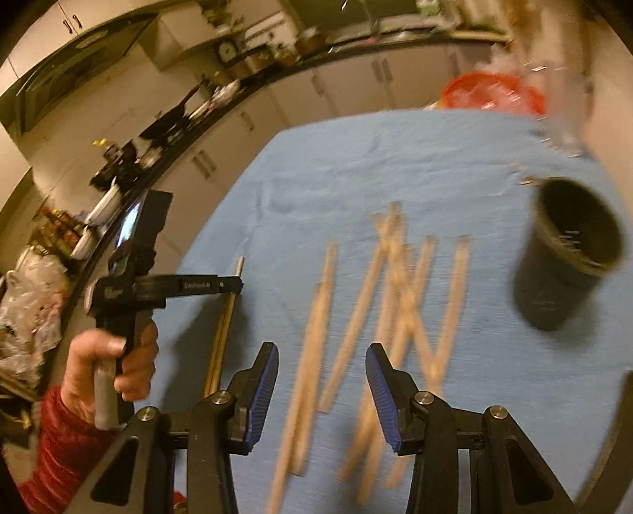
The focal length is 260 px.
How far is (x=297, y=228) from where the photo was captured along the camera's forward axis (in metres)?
0.331

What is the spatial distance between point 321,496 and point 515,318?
0.705 ft

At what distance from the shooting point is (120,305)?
0.485 ft

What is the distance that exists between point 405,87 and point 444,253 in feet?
4.354

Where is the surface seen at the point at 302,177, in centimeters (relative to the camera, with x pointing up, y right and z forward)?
(12.9, -2.3, 40.7)

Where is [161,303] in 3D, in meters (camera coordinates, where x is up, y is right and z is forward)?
(-0.035, -0.125, 0.177)

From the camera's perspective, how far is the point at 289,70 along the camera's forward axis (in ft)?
4.123

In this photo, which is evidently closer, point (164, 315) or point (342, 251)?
point (342, 251)

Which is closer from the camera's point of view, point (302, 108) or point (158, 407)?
point (158, 407)

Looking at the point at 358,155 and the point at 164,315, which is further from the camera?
the point at 358,155

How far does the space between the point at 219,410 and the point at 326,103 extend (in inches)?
65.04

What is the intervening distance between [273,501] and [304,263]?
0.247 metres

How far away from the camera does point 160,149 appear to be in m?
0.983

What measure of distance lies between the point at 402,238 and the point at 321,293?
0.102m

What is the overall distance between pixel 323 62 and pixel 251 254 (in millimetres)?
1373

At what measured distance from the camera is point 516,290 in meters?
0.176

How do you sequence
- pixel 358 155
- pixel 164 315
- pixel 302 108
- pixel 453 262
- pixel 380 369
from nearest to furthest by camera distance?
pixel 380 369 → pixel 453 262 → pixel 164 315 → pixel 358 155 → pixel 302 108

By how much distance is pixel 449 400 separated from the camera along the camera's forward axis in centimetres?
15.0

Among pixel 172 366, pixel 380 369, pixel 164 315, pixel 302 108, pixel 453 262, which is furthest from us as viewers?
pixel 302 108

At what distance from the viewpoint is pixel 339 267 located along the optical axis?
267 millimetres

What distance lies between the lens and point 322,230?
1.022 ft

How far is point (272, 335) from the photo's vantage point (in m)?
0.246

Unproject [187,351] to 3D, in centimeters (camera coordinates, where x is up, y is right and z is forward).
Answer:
(-11.4, -16.2, 27.7)
